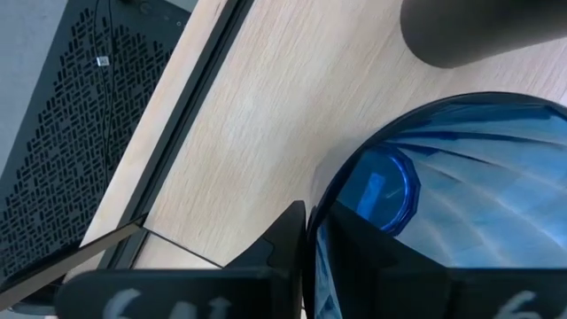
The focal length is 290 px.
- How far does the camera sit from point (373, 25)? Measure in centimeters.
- It's 17.0 cm away.
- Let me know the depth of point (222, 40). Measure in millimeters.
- Approximately 202 mm.
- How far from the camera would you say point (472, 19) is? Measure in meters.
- It's roughly 0.114 m from the lens.
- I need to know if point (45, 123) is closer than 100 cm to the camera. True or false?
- True
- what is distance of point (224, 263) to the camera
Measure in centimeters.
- Around 18.7 cm.
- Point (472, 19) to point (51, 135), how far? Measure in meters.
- Close to 0.617 m.
